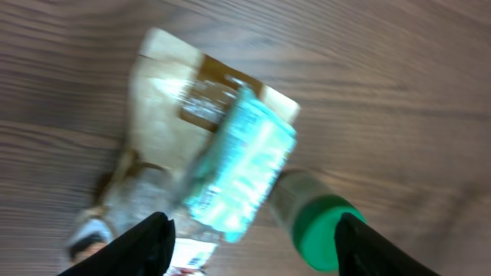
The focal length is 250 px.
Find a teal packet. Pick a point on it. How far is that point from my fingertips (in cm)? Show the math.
Where the fingertips would meet: pixel (243, 226), depth ≈ 9.5 cm
Teal packet: pixel (246, 156), depth ≈ 22.0 cm
Forward = object depth - fingertip depth = 22.0 - 9.5 = 12.5 cm
Right of the fingertips ≈ 0.1 cm
Down from the fingertips ≈ -1.8 cm
Straight-line distance = √(forward² + right² + down²) = √(12.5² + 0.1² + (-1.8)²) = 12.6 cm
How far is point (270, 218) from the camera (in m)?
0.295
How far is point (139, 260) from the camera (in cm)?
7.1
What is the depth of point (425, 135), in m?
0.326
